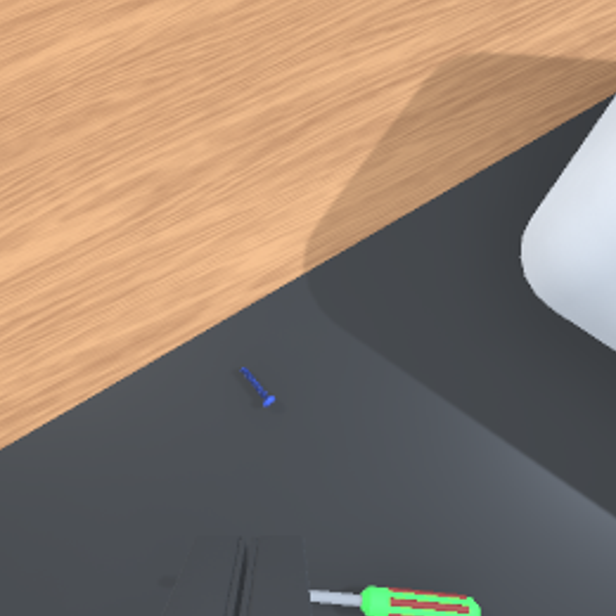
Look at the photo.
<question>I want to know how far the screwdriver at pixel (408, 605) is from the camera. A rough figure will do.</question>
<answer>Approx. 19 cm</answer>
<question>The point at (280, 430): less than 50 cm from camera? Write 1 for yes and 0 for no.</question>
<answer>1</answer>
<question>Where along the depth axis is the point at (84, 420), counting from the camera? A rough figure will do.</question>
<answer>Approx. 22 cm</answer>
